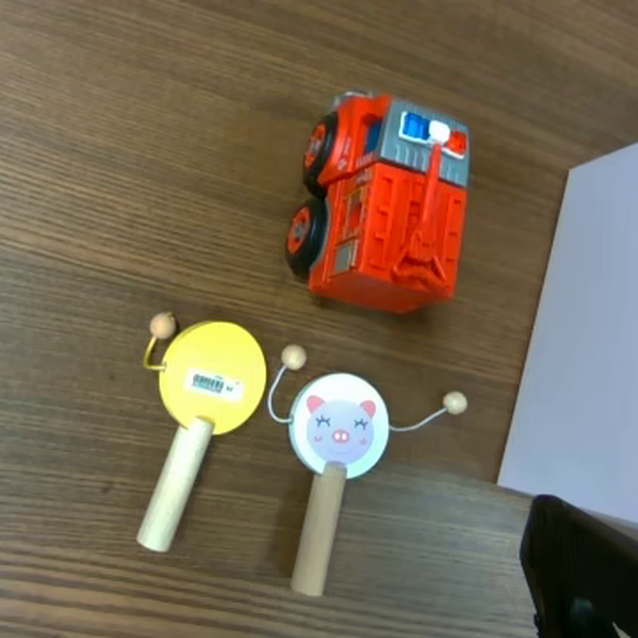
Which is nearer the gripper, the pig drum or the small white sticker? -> the small white sticker
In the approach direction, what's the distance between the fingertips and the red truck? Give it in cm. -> about 15.3 cm
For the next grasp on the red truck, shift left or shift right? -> right
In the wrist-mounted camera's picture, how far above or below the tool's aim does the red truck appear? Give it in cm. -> up by 1.3 cm
